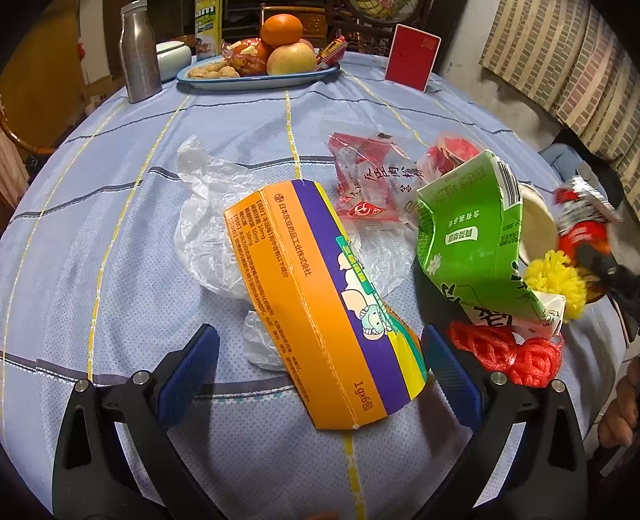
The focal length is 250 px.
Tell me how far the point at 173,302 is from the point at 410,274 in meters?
0.136

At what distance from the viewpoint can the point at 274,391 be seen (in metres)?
0.098

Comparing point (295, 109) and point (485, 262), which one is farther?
point (295, 109)

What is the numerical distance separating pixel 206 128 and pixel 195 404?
0.249m

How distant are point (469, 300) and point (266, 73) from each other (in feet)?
1.370

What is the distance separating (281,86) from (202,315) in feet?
1.087

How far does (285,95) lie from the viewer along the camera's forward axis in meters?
0.280

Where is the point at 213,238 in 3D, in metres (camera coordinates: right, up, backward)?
(-0.050, 0.009, -0.107)

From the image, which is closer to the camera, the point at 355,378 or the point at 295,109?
the point at 355,378

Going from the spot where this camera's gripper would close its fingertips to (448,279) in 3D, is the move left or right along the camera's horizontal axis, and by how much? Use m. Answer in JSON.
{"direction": "right", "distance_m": 0.060}

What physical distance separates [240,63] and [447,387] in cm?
46.2

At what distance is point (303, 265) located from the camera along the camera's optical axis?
0.089m

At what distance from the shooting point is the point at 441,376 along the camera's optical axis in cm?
8.3

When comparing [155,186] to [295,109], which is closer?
[155,186]

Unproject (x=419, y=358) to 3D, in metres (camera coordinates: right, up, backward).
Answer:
(0.043, -0.044, -0.094)

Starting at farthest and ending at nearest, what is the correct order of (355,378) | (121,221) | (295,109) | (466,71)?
(466,71), (295,109), (121,221), (355,378)

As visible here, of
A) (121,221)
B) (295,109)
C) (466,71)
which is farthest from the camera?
(466,71)

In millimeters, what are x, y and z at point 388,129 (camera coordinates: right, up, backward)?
(78, 147, -249)

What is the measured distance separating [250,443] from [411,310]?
106 mm

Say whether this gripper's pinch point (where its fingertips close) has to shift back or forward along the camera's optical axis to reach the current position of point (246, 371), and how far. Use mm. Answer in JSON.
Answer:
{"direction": "back", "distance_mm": 29}

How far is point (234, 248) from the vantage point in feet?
0.316

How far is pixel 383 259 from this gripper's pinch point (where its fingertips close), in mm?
51

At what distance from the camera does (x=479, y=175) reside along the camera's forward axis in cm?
8.9

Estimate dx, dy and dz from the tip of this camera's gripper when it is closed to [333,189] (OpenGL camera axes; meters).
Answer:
(0.010, 0.085, -0.045)

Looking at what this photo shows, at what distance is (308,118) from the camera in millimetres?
239

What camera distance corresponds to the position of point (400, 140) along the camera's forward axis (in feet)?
0.781

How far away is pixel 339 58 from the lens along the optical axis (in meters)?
0.331
